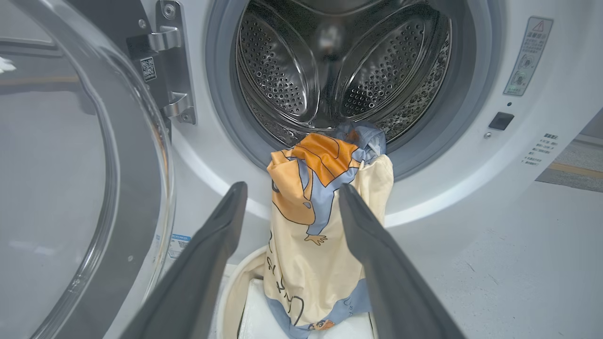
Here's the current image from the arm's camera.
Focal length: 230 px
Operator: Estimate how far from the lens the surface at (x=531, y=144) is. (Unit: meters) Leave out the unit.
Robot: 0.278
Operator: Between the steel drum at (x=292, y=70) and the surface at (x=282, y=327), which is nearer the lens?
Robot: surface at (x=282, y=327)
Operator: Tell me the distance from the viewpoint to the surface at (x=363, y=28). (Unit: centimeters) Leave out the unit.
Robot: 53.4
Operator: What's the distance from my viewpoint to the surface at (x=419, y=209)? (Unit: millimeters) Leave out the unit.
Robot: 377
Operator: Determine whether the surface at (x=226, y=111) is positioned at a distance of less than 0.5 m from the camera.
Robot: yes
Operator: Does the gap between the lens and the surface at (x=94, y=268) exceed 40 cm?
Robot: no
